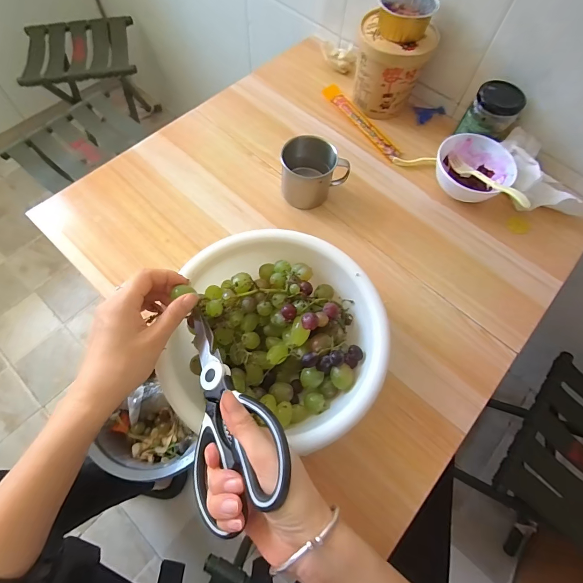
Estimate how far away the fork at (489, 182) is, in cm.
48.0
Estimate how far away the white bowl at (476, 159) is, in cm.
50.4
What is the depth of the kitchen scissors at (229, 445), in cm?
27.4
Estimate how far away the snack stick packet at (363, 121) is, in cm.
56.8
